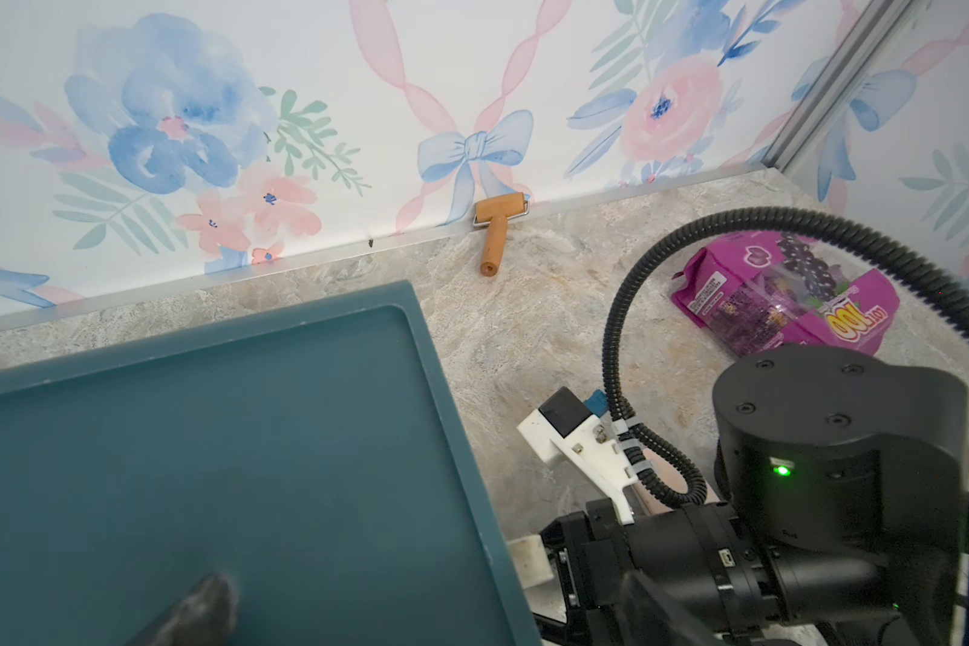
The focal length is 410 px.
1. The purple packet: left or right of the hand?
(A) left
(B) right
(B) right
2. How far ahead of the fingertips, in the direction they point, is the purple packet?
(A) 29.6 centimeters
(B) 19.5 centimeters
(A) 29.6 centimeters
